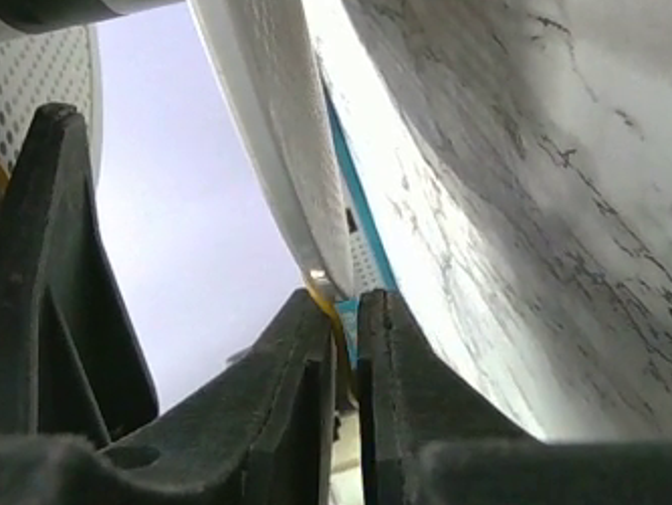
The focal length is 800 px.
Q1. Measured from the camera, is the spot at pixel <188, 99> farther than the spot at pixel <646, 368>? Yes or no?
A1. yes

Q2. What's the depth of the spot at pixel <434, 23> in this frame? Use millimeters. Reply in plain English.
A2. Around 138 millimeters.

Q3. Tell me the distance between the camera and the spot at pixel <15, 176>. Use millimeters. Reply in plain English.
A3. The spot at pixel <15, 176> sits about 155 millimeters away.

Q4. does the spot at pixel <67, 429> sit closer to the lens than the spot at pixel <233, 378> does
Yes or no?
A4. no

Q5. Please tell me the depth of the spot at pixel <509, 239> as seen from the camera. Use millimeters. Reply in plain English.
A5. 148 millimeters.

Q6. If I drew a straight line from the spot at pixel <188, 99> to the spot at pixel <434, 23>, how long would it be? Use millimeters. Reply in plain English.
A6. 670 millimeters or so.

